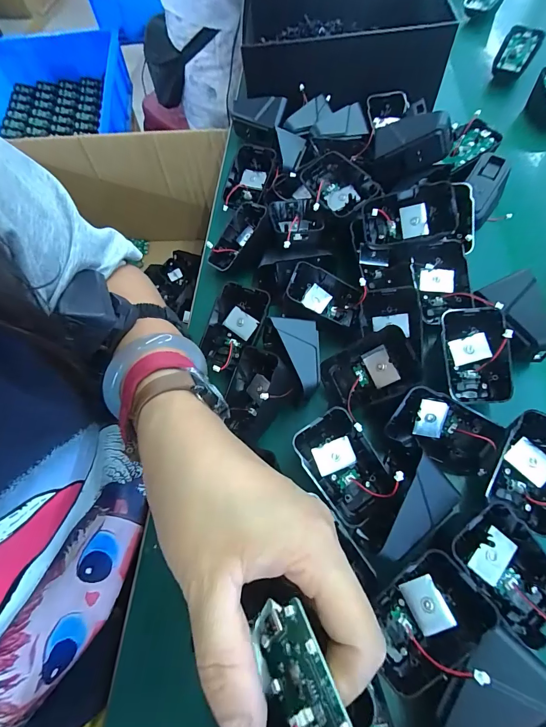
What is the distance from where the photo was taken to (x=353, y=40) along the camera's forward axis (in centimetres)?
36.3

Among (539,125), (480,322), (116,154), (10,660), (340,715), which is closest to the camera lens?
(340,715)

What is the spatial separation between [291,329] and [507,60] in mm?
506

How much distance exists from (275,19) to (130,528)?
0.64m

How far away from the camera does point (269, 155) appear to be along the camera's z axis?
35.7cm

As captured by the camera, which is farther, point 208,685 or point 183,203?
point 183,203

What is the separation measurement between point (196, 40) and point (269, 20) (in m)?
0.30

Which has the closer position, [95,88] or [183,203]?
[183,203]

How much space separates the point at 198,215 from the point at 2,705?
757 mm

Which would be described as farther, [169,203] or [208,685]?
[169,203]

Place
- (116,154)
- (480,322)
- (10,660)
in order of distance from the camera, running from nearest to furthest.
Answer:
(10,660), (480,322), (116,154)

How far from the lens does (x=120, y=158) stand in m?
0.64

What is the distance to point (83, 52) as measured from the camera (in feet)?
3.47

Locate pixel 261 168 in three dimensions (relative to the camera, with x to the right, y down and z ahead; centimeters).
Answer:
(-1.2, -20.9, 36.8)

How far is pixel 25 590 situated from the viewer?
6.70 inches

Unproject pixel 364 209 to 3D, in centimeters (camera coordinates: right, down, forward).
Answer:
(7.7, -13.0, 28.8)

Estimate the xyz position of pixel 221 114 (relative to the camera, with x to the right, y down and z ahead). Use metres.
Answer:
(-0.119, -0.576, 0.790)

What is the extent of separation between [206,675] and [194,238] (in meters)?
0.80

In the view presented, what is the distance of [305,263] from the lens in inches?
11.37

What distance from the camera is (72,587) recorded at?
0.690ft

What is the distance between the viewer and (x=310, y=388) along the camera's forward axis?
248 mm

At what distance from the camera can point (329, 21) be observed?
457 millimetres

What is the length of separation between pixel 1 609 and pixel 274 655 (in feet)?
0.43
